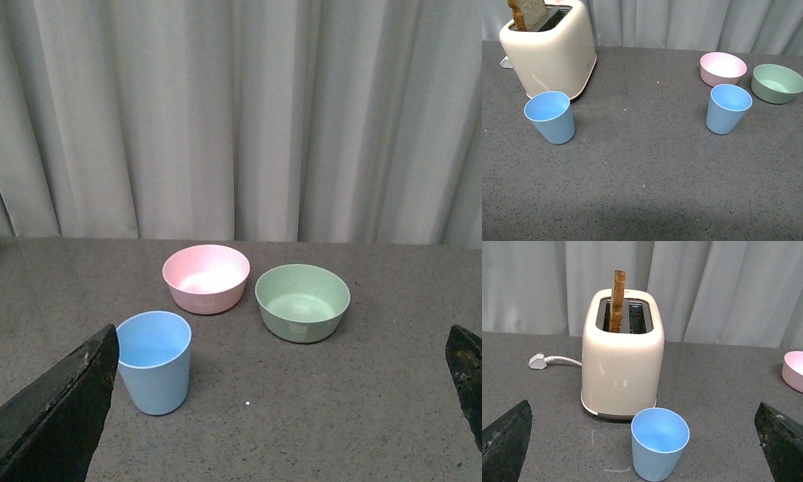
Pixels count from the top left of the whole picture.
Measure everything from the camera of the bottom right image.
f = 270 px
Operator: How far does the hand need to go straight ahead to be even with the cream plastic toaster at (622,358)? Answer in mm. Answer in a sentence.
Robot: The forward offset of the cream plastic toaster at (622,358) from the gripper's fingertips along the gripper's axis is 265 millimetres.
